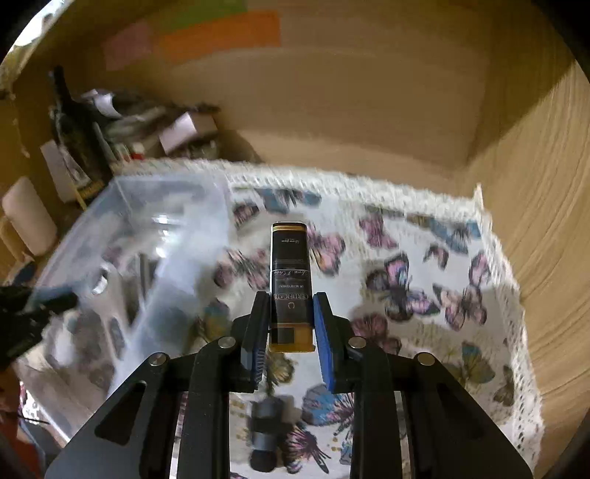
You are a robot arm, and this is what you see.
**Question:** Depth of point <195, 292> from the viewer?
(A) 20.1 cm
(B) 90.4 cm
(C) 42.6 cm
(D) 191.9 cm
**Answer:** (A) 20.1 cm

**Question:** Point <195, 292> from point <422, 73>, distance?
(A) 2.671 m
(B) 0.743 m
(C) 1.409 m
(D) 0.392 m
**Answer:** (D) 0.392 m

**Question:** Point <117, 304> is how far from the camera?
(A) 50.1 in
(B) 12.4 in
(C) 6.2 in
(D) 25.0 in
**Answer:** (C) 6.2 in

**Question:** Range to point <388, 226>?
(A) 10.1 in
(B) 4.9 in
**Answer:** (A) 10.1 in

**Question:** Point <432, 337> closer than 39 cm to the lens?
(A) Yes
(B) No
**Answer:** (A) Yes

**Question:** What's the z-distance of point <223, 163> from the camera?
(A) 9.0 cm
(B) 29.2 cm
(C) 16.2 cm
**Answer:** (B) 29.2 cm

